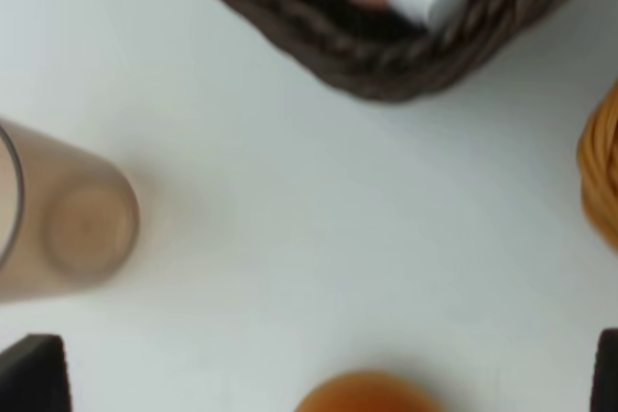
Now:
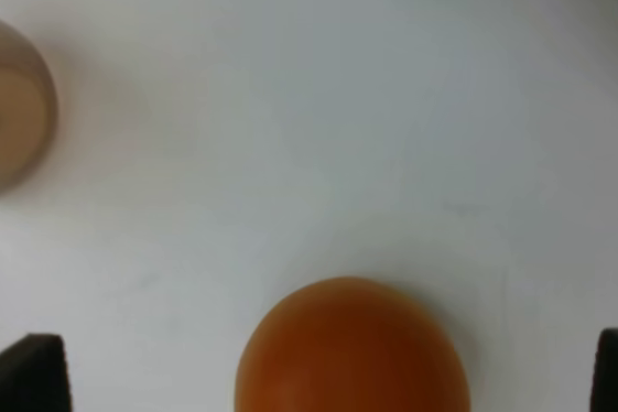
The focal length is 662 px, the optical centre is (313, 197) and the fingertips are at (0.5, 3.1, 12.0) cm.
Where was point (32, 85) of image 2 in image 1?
[118, 200]
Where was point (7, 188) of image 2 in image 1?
[97, 281]
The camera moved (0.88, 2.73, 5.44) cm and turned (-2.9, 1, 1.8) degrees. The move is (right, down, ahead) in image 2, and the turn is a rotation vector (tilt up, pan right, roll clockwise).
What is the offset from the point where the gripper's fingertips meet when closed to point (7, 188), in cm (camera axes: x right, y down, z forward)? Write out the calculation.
Same point in image 1: (97, 281)
Lens distortion: small
Corrected for the turn = (97, 281) rotated by (2.9, -1, -1.8) degrees = (88, 254)
Parallax in x = 88 − 7 = 81 px
Pixels from centre = 88 − 313 = -225 px
Depth = (focal length × move right − pixels from centre × move ahead) ÷ parallax = (662 × 0.88 − (-225) × 5.44) ÷ 81 = (582.56 − (-1224)) ÷ 81 = 1806.56 ÷ 81 = 22.3 cm
Right of the camera ≈ -10.1 cm
Down from the camera ≈ -0.3 cm
Offset = (right, down, depth) − fingertips = (-10.1, -0.3, 22.3) − (0.5, 3.1, 12.0) = (-10.6, -3.4, 10.3) cm
If I closed now, would that point be between the fingertips? no
